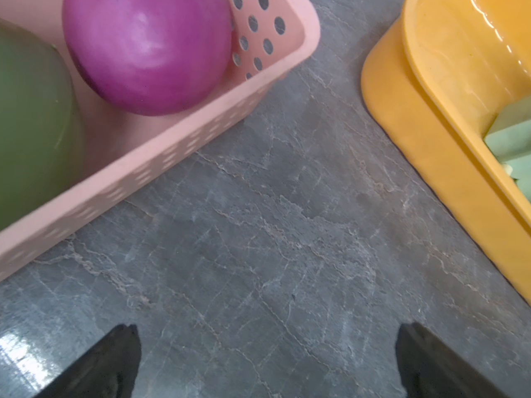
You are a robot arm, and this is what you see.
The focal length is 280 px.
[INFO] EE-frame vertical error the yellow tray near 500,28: 0.087m up
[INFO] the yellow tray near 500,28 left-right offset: 0.267m right
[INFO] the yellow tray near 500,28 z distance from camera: 0.318m
